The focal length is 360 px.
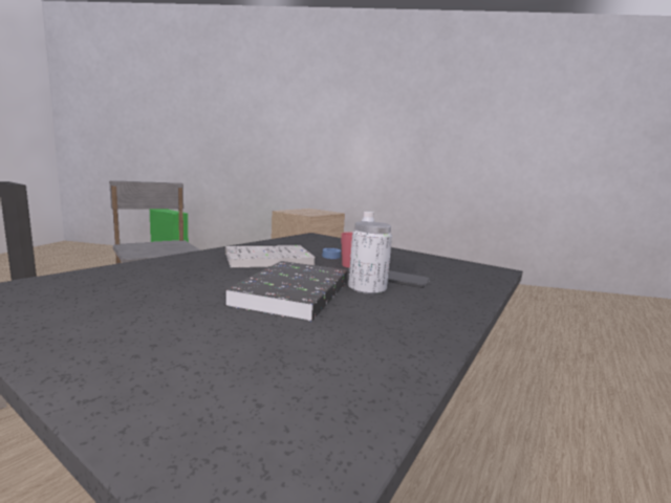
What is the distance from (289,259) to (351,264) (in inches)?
8.63

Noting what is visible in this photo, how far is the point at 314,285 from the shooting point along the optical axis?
66.1 cm

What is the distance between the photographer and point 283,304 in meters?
0.584

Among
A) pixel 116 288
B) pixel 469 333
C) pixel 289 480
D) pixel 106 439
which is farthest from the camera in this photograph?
pixel 116 288

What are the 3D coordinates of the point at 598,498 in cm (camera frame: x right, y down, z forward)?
(86.4, 81.2, 117.8)

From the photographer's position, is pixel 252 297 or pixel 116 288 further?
pixel 116 288

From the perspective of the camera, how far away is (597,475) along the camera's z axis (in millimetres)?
1273

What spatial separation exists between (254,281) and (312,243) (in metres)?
0.544

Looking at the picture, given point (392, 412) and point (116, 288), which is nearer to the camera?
point (392, 412)

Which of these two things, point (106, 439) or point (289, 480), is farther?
point (106, 439)

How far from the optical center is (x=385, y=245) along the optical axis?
705 mm

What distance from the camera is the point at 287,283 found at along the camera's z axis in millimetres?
663

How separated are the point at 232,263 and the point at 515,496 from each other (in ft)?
3.850

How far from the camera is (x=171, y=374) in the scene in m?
0.403

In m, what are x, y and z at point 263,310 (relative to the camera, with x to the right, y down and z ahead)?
(-0.120, 0.099, 0.596)

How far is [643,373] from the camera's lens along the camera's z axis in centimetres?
202.1

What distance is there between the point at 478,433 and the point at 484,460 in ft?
0.481

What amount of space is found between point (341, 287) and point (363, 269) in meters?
0.068

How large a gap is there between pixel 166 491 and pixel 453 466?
1284 millimetres

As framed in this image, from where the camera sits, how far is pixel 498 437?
56.25 inches

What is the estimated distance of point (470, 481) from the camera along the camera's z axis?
1.209 metres

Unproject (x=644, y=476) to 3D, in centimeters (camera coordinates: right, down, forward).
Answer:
(110.7, 80.6, 128.4)

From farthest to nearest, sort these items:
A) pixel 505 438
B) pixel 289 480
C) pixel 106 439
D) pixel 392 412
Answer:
pixel 505 438 > pixel 392 412 > pixel 106 439 > pixel 289 480
